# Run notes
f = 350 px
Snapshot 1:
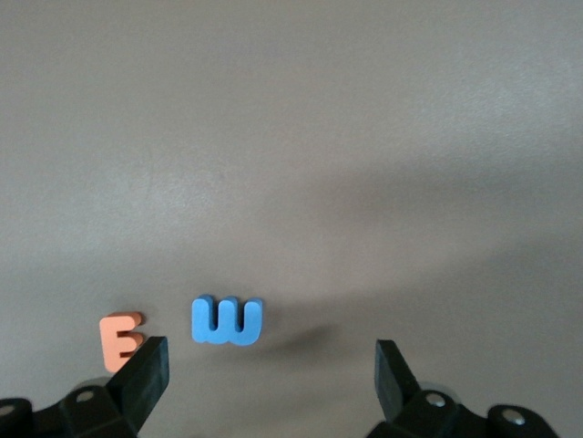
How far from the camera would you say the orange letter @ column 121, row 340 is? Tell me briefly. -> Around 192 mm.
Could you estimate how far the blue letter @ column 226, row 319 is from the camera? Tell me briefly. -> Estimated at 186 mm.
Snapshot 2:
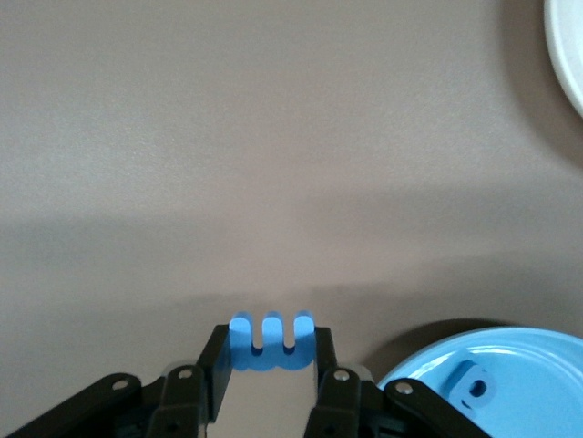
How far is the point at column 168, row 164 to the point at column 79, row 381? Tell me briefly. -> Roughly 155 mm in a straight line.
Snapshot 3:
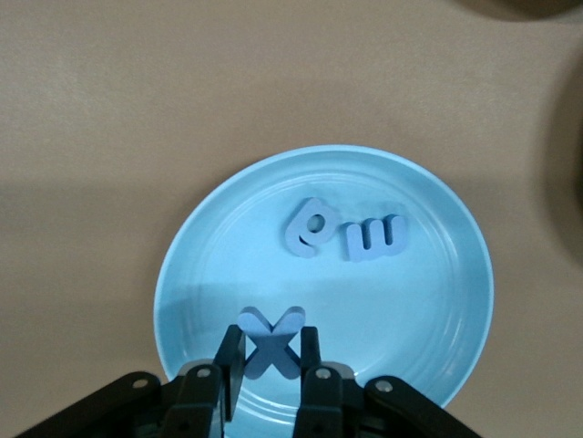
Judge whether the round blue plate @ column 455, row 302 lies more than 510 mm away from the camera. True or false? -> False.
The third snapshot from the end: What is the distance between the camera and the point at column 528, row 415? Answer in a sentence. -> It's 94 mm away.
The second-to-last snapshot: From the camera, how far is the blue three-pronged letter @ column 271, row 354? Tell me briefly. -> Looks like 150 mm.
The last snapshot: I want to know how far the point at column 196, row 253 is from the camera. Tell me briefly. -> Looks like 198 mm.
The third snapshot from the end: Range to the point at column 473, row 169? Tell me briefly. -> 179 mm.
